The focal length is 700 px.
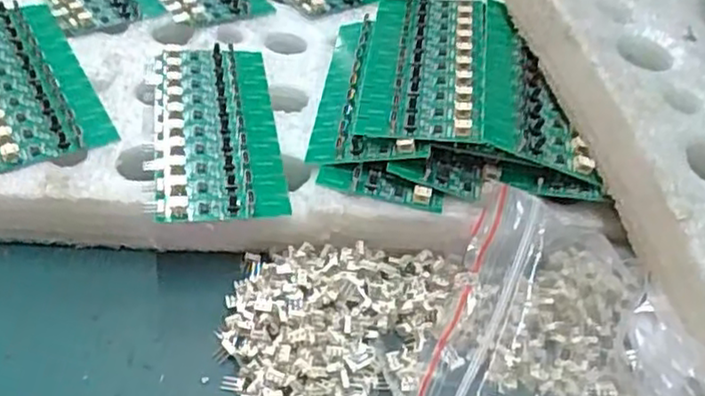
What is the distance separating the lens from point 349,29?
444 millimetres

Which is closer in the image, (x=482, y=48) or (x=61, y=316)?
(x=61, y=316)

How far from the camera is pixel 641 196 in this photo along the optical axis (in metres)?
0.313

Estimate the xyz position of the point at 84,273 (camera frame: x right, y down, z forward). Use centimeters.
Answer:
(-13.0, 3.7, 32.8)

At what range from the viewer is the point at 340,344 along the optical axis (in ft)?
0.993

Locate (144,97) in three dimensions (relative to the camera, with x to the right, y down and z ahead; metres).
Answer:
(-0.113, -0.055, 0.372)

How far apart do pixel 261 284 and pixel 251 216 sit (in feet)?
0.105

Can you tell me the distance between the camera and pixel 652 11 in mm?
377

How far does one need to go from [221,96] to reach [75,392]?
17.3cm

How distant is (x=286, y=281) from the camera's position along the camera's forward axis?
0.321 metres

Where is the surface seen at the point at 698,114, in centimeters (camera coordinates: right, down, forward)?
(15.7, -3.8, 33.1)

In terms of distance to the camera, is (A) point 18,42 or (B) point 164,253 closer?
(B) point 164,253

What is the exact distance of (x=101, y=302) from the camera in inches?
12.42

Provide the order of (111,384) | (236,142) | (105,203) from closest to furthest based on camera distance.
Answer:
(111,384) → (105,203) → (236,142)

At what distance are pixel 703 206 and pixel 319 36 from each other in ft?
0.804

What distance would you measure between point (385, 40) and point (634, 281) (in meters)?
0.190

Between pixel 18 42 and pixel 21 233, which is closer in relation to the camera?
pixel 21 233

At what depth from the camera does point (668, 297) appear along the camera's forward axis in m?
0.301

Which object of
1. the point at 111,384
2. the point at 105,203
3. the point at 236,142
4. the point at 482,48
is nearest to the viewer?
the point at 111,384

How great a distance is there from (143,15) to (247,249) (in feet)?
0.602

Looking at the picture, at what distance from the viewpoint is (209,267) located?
34.0 centimetres

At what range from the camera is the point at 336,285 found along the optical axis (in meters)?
0.319

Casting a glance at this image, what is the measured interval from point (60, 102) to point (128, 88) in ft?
0.134
